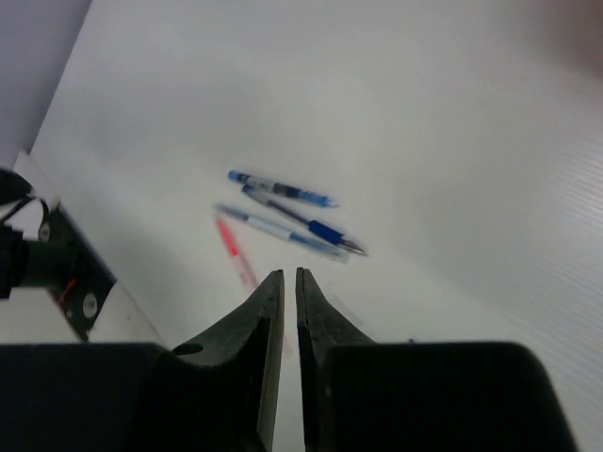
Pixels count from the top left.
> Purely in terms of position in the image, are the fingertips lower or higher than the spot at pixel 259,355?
higher
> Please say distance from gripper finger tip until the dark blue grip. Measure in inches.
approx. 5.8 inches
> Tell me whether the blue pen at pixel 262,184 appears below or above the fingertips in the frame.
above
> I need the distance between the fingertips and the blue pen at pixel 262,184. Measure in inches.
approx. 7.6 inches
